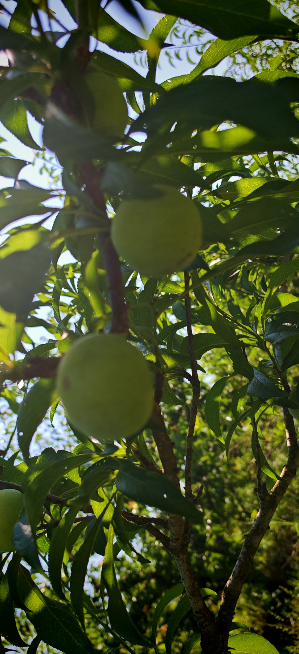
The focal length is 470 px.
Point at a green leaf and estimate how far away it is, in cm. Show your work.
Position in the image: (117, 599)
Edges: (110, 524), (131, 643)
Size in the image = sqrt((131 - 110)^2 + (643 - 524)^2) = 121 px
Actual size: about 8.2 cm
Distance = focal length * actual size / size in the image = 470 * 8.2 / 121 = 31.9 cm
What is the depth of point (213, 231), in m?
0.260
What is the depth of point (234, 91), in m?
0.204
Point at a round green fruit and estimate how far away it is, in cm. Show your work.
Position in the image: (106, 387)
Edges: (88, 336), (123, 437)
Size in the image = sqrt((123 - 88)^2 + (437 - 336)^2) = 107 px
Actual size: about 4.9 cm
Distance = focal length * actual size / size in the image = 470 * 4.9 / 107 = 21.5 cm
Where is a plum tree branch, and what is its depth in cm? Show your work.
Position in the image: (194, 404)
Edges: (186, 543), (188, 272)
Size in the image = sqrt((188 - 186)^2 + (543 - 272)^2) = 271 px
Actual size: about 20.4 cm
Distance = focal length * actual size / size in the image = 470 * 20.4 / 271 = 35.4 cm
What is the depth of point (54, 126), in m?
0.207
